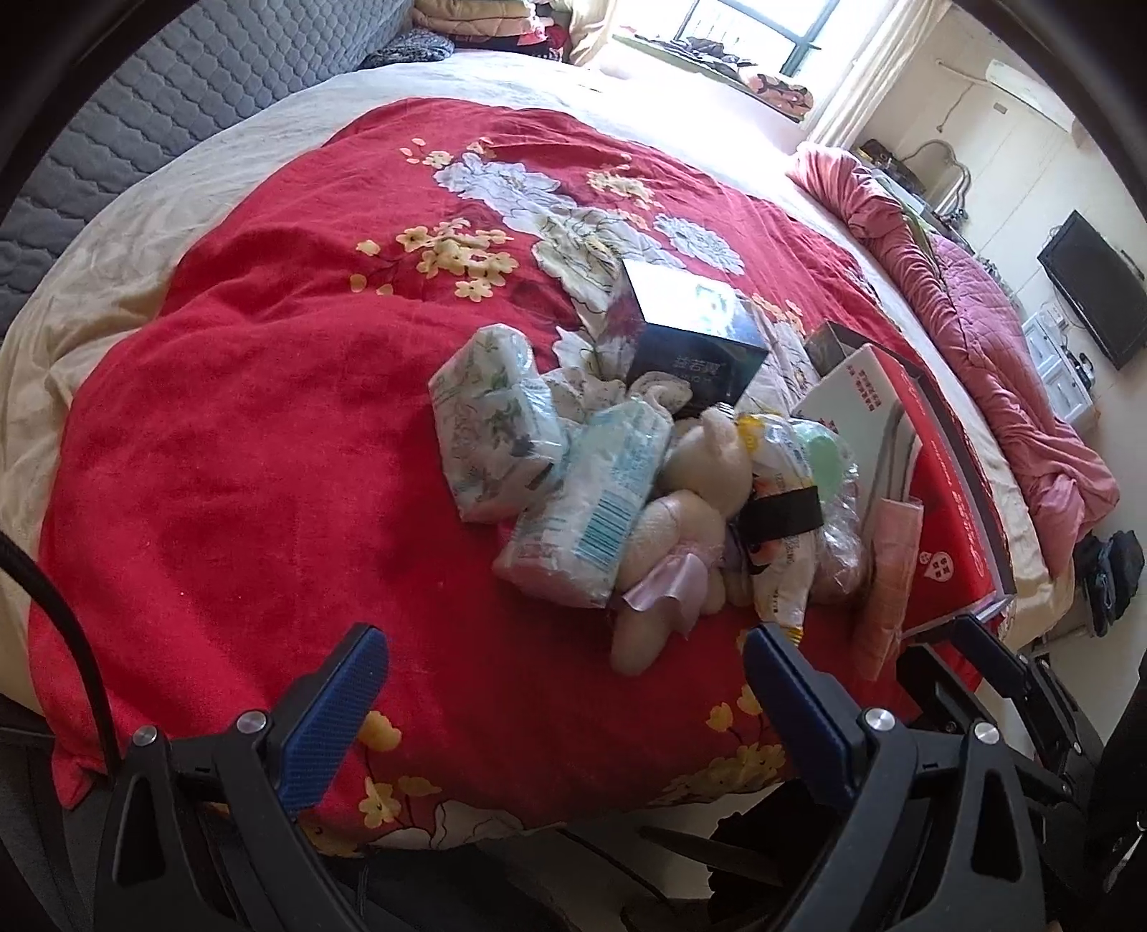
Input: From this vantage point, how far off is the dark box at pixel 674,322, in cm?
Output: 20.3 centimeters
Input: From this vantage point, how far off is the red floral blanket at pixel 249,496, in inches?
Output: 5.9 inches
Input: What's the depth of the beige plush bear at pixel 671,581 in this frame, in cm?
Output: 14.7 centimeters
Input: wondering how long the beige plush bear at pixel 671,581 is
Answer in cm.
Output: 9.7 centimeters
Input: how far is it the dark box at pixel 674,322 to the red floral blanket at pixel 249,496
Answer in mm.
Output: 214 millimeters
